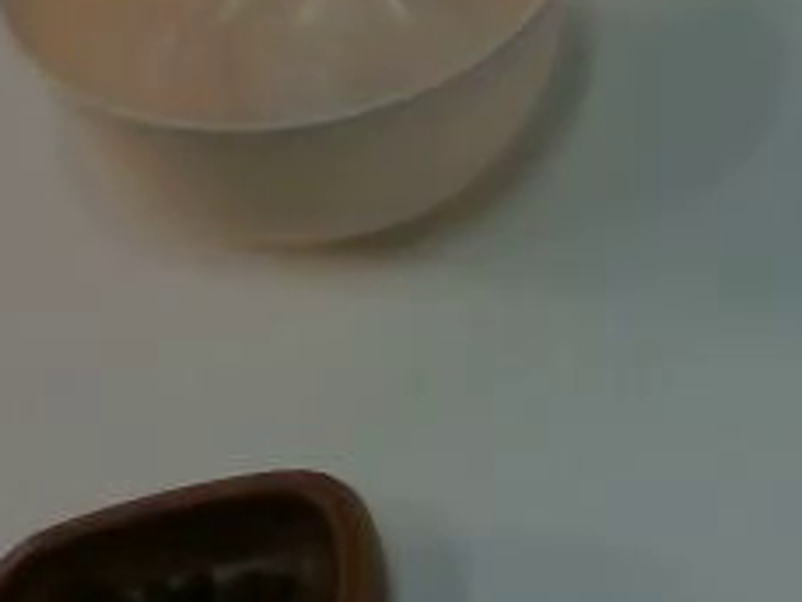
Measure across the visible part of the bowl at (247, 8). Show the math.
True span ≈ 14.0 cm
Endpoints: (1, 8), (562, 8)
Apparent span = 562 − 1 = 561 px
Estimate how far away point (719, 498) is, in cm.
50.2
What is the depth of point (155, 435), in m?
0.52
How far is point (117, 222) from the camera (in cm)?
57.3
